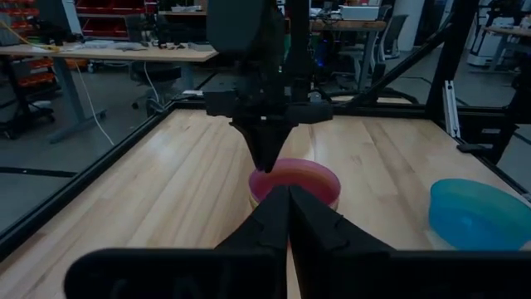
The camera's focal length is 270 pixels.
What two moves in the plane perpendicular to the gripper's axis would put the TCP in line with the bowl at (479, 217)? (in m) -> right by 0.297 meters and down by 0.165 meters
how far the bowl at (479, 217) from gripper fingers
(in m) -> 0.412 meters
